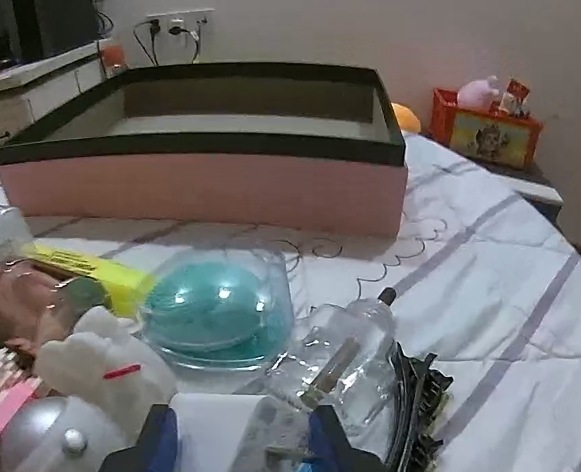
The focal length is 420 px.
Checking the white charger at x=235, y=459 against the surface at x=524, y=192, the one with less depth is the white charger at x=235, y=459.
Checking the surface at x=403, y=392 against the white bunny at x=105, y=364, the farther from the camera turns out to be the surface at x=403, y=392.
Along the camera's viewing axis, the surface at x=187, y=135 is 23.1 cm out.
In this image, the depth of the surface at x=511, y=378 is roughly 15.9 cm.
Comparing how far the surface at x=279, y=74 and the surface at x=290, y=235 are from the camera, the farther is the surface at x=279, y=74.
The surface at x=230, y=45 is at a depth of 132.4 cm.
